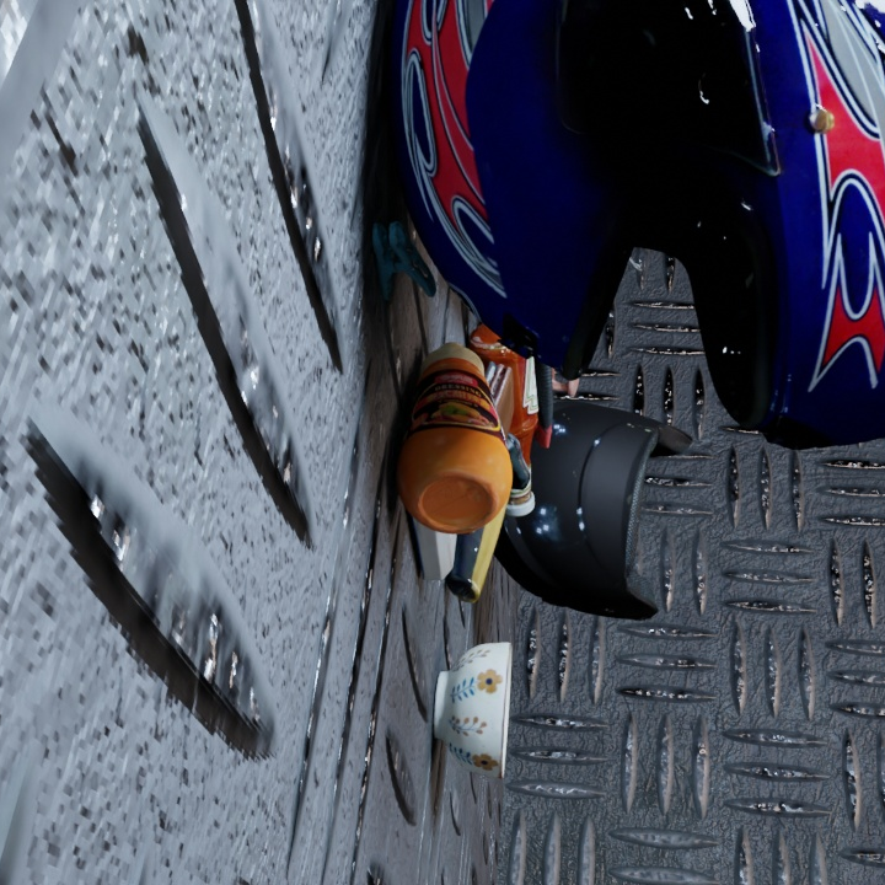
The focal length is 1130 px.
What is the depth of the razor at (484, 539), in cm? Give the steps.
Opposite edges: (519, 440), (450, 591)
Actual span across the line of sight ≈ 14.9 cm
Span in pixels = √((519 − 450)² + (591 − 440)²) = 166 px
Distance from the camera = focal length × actual span / span in pixels = 1130 × 14.9 / 166 = 101.4 cm
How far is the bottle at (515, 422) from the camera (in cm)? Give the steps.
Opposite edges: (485, 325), (526, 516)
Actual span across the line of sight ≈ 18.7 cm
Span in pixels = √((526 − 485)² + (516 − 325)²) = 195 px
Distance from the camera = focal length × actual span / span in pixels = 1130 × 18.7 / 195 = 108.4 cm
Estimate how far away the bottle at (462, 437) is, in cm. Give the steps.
Opposite edges: (429, 353), (475, 530)
Actual span across the line of sight ≈ 11.1 cm
Span in pixels = √((475 − 429)² + (530 − 353)²) = 183 px
Distance from the camera = focal length × actual span / span in pixels = 1130 × 11.1 / 183 = 68.5 cm
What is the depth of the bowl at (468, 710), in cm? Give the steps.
Opposite edges: (497, 642), (490, 776)
Actual span across the line of sight ≈ 11.4 cm
Span in pixels = √((497 − 490)² + (776 − 642)²) = 134 px
Distance from the camera = focal length × actual span / span in pixels = 1130 × 11.4 / 134 = 96.1 cm
